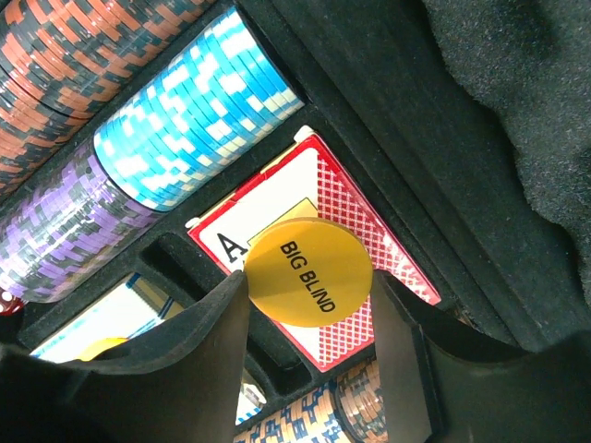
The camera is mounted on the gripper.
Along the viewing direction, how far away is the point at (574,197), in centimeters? ~12.1cm
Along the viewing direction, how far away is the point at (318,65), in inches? ~5.1in
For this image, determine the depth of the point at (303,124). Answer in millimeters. ~149mm
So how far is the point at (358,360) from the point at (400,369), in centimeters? ~10.1cm
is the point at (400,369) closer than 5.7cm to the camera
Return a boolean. false
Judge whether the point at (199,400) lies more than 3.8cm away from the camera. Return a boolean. true
